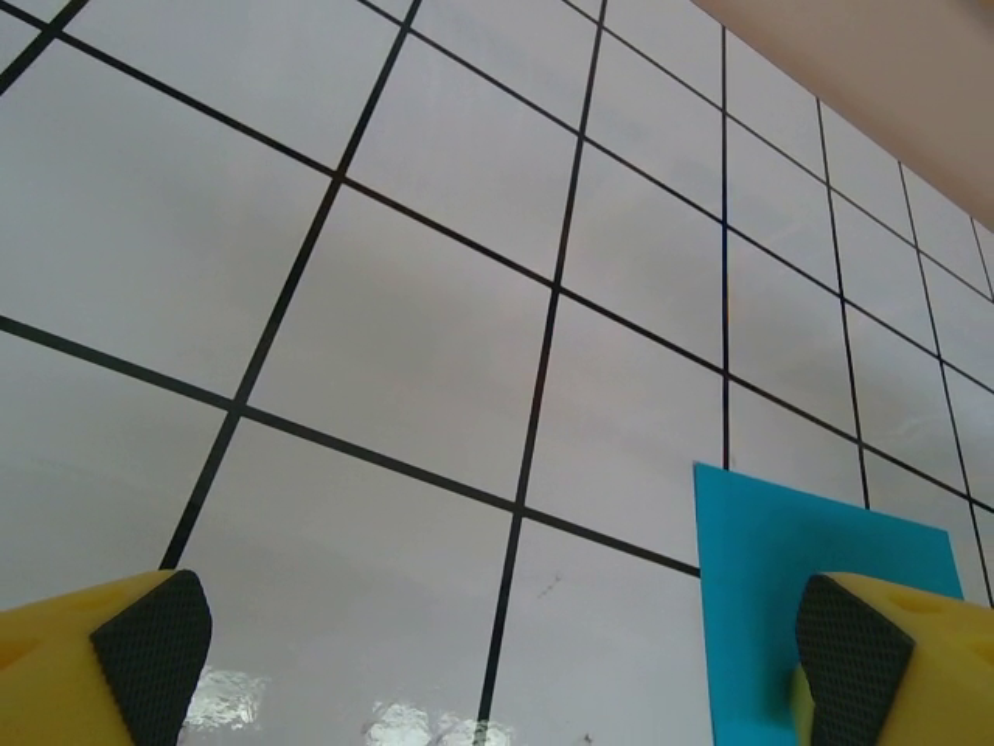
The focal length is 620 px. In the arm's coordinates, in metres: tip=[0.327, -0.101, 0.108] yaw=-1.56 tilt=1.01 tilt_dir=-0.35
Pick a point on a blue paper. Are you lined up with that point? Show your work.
Blue paper: at (768, 535)
Spot straight below the gripper: (326, 635)
Gap right in the picture ≈ 0.191 m
Gap up in the picture ≈ 0.047 m
Picture right, in the arm's axes = (cos(yaw), sin(yaw)) = (cos(-1.56), sin(-1.56)) = (0.011, -1.000)
Picture up, in the arm's axes = (-sin(yaw), cos(yaw)) = (1.000, 0.011)
Move = gap right · picture right + gap up · picture up = 0.191 · (0.011, -1.000) + 0.047 · (1.000, 0.011) = (0.049, -0.190) m
Target = tip + move = (0.327, -0.101) + (0.049, -0.190) = (0.376, -0.291) m
Distance to move = √(0.049² + (-0.190)²) = 0.196 m
Lined up (within 0.02 m)? 0.196 ≥ 0.02, so no
